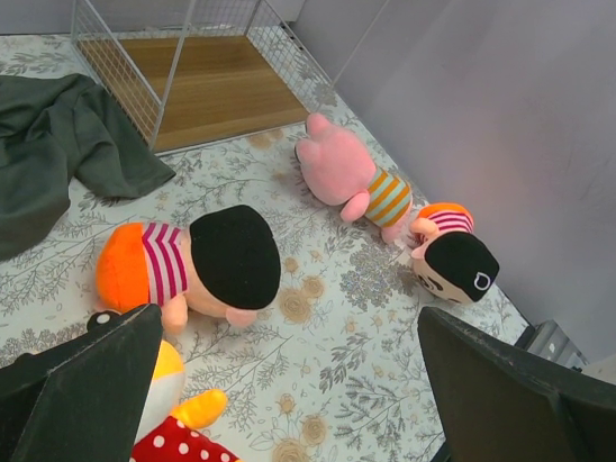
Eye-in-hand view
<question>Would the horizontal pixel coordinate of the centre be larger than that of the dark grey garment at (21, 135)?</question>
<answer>Yes.</answer>
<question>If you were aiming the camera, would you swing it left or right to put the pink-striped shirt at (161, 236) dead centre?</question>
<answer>Left.</answer>
